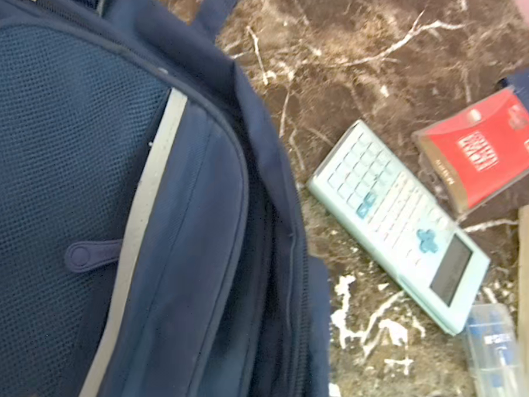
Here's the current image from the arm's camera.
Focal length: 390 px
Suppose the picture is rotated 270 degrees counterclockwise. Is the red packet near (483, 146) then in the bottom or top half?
Bottom
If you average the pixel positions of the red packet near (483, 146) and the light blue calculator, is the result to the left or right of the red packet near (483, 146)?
Left
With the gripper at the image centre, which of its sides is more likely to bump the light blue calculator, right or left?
Right
